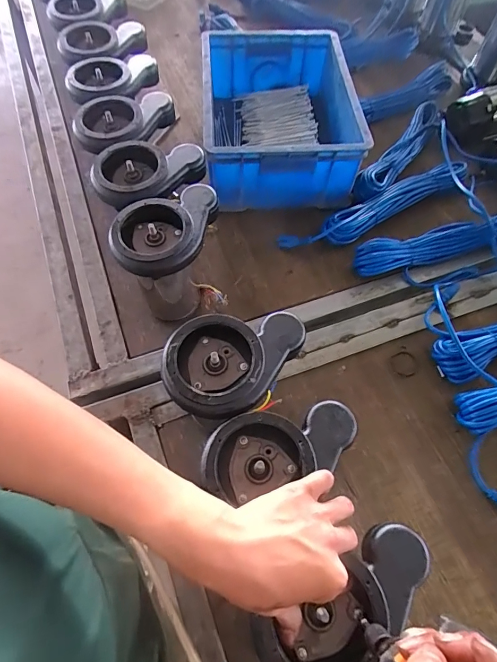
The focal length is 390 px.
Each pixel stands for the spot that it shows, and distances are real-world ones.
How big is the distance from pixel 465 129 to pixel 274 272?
60.9 centimetres

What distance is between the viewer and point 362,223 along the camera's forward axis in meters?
0.770

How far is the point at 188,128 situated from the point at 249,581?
0.995m

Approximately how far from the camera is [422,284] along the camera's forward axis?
0.744 meters

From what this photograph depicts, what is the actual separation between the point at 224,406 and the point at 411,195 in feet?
2.111

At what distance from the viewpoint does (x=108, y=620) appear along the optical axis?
0.323 meters

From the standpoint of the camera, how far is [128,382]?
0.623 metres

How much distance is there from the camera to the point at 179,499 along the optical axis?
0.280m

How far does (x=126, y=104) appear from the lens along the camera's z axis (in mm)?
677

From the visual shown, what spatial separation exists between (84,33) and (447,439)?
3.266 ft

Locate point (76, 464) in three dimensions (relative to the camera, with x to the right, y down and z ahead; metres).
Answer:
(-0.115, 0.089, 0.262)

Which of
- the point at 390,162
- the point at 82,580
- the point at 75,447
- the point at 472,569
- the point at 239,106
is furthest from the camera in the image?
the point at 239,106

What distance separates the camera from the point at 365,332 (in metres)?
0.684

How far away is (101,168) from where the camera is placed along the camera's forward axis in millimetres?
607

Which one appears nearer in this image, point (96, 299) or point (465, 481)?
point (465, 481)

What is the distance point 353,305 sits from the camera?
71.8 centimetres

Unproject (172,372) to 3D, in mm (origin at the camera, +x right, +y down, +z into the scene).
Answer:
(-84, 46, 436)

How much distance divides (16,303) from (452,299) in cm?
184.2

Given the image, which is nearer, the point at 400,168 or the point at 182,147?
the point at 182,147

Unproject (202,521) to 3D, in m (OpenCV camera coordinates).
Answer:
(-0.033, 0.136, 0.281)

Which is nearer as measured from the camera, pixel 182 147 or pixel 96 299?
pixel 182 147

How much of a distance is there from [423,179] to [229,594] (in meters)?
0.842

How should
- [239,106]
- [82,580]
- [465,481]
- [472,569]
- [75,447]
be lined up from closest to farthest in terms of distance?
[75,447]
[82,580]
[472,569]
[465,481]
[239,106]
